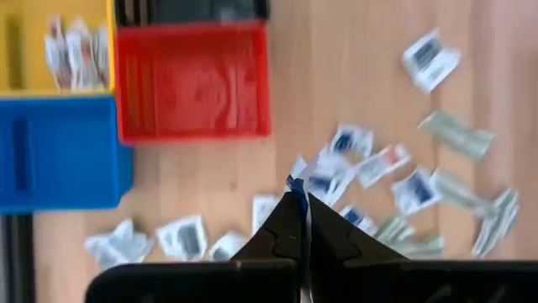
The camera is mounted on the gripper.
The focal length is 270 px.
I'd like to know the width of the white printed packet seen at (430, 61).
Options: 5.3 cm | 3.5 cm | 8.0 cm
5.3 cm
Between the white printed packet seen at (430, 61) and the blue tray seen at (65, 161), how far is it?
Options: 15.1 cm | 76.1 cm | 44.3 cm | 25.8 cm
44.3 cm
